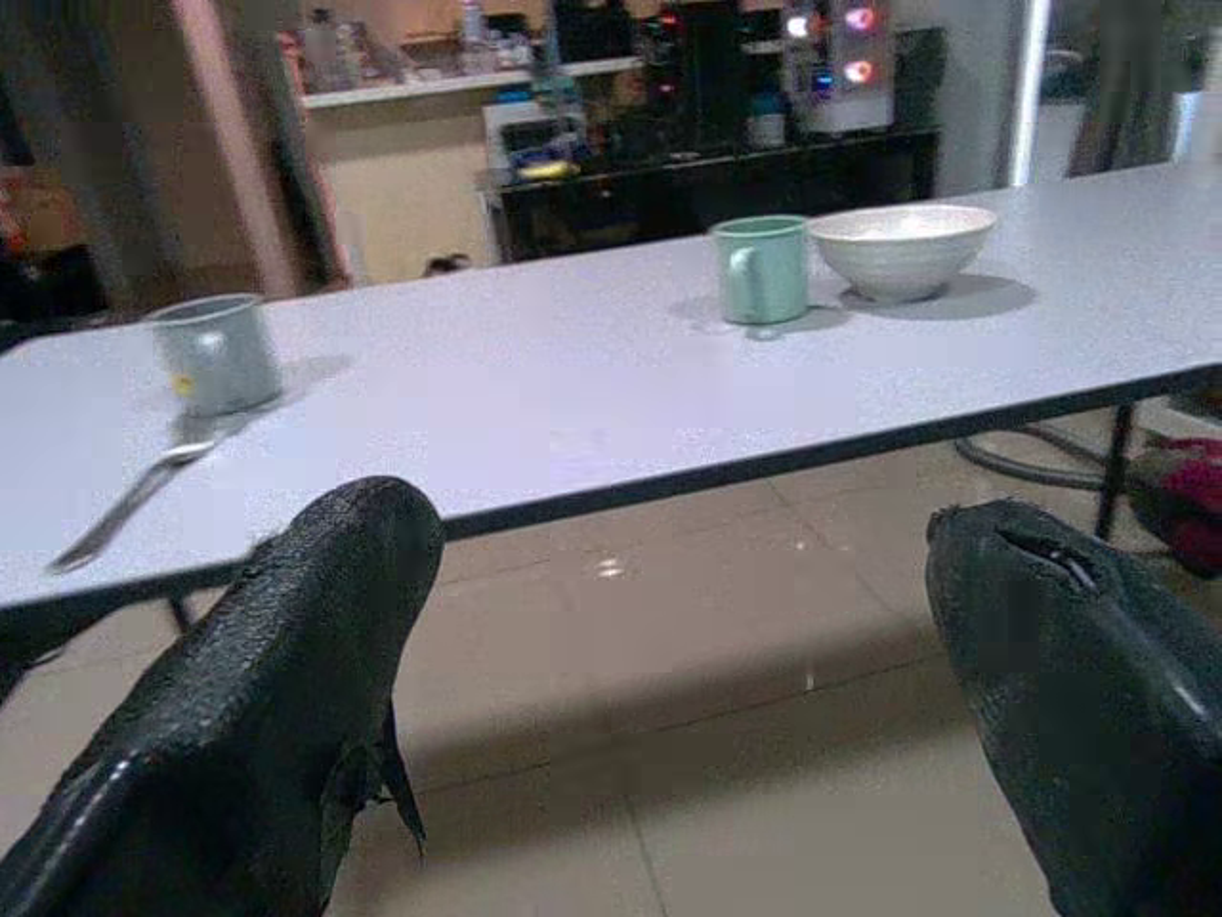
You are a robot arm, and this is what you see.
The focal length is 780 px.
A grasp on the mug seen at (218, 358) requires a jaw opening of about 3.0in.
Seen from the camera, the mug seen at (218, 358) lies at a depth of 22.6in.
